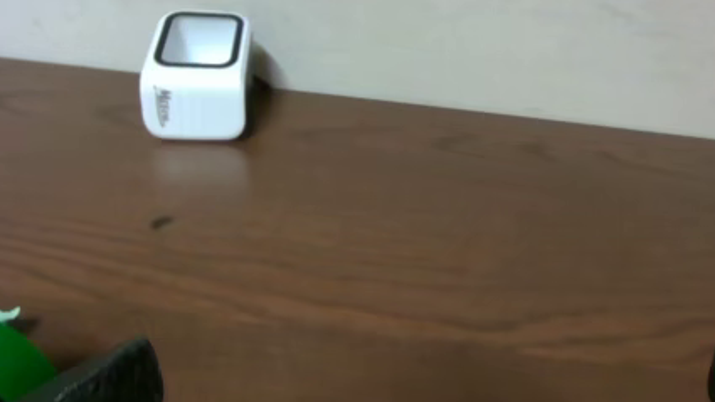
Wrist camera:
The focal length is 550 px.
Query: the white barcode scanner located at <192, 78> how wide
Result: roughly 8.6 centimeters
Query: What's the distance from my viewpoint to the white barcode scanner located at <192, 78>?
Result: roughly 46.8 centimeters
